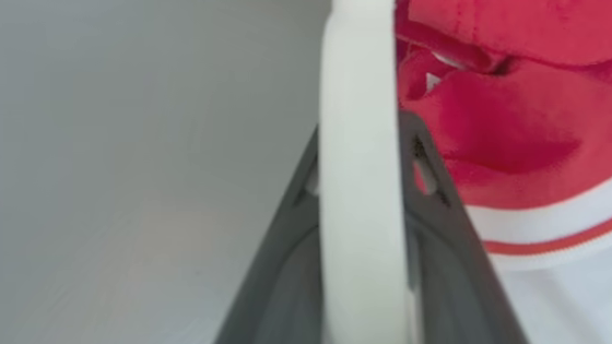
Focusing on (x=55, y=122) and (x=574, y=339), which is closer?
(x=574, y=339)

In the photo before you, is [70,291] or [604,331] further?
[70,291]

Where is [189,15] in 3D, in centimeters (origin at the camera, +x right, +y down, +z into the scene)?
(-4.7, -6.4, 21.6)

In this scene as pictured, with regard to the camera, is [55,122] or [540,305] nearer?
[540,305]

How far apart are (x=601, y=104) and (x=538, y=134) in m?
0.019

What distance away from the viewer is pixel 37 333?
9.21 inches

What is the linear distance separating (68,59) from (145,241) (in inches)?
3.15

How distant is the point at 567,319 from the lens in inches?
5.21

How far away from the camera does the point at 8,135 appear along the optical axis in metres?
0.219

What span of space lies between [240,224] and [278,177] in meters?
0.025

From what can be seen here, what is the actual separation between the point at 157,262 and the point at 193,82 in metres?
0.076

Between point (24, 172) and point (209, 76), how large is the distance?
8.1 centimetres

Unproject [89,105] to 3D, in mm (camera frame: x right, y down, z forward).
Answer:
(-86, -27, 220)

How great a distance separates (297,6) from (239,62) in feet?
0.111

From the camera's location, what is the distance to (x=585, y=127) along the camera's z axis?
12.4 centimetres

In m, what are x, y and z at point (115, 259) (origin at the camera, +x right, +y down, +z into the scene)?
(-0.077, 0.035, 0.231)

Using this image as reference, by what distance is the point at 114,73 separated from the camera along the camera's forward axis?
218mm

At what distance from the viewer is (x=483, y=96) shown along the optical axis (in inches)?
4.91

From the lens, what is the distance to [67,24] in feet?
0.700

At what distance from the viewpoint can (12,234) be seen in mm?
226

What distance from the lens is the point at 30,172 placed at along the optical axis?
8.75 inches
